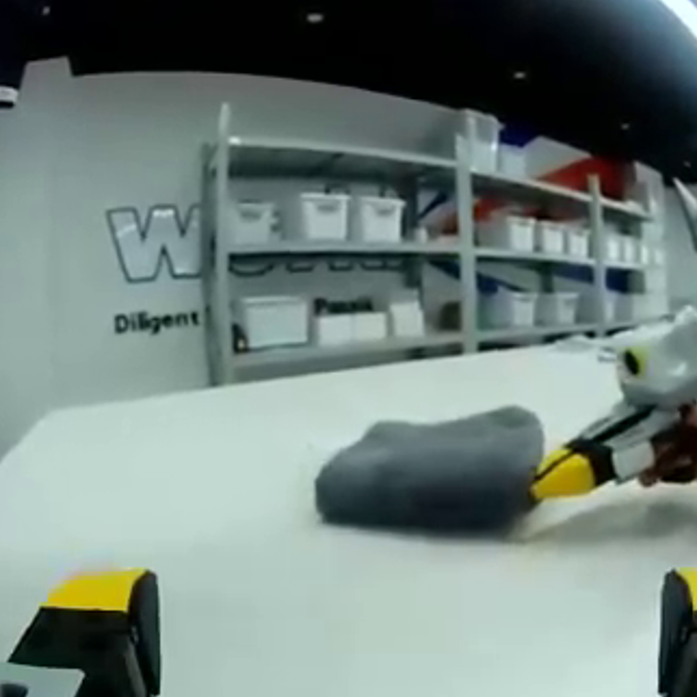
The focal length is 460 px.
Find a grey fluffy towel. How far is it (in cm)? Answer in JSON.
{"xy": [459, 475], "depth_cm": 36.2}
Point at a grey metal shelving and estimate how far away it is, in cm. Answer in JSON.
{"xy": [377, 172], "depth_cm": 282.4}
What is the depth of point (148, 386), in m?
2.437
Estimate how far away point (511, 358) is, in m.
1.395
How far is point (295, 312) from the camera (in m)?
2.507
